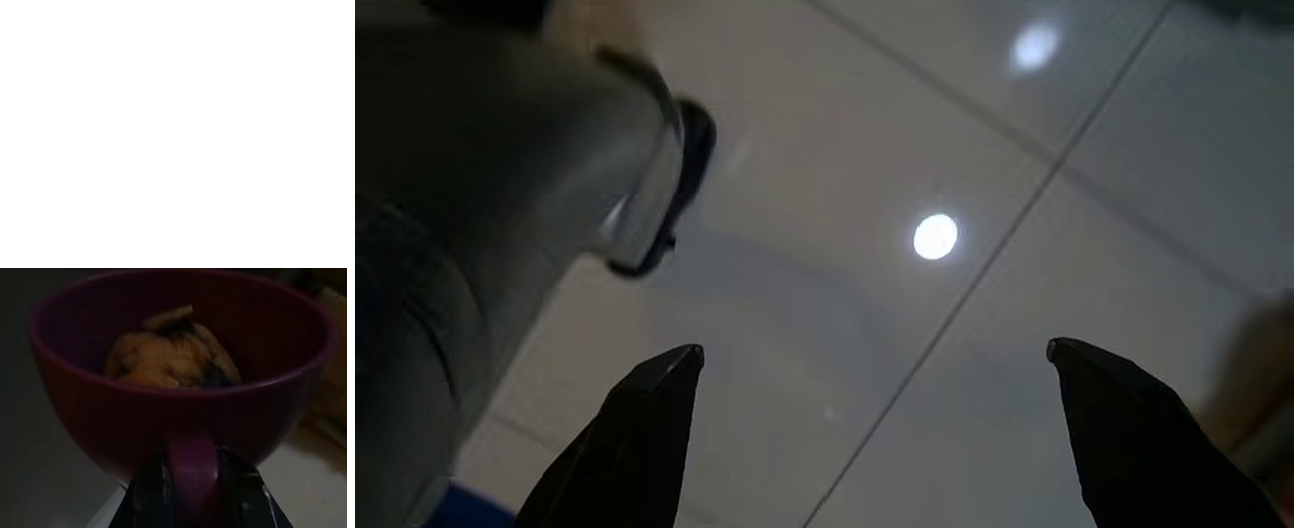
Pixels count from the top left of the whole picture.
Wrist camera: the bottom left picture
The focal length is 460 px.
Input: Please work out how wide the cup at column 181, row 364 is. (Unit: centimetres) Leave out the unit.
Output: 7.9
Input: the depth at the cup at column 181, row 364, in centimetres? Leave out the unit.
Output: 13.5
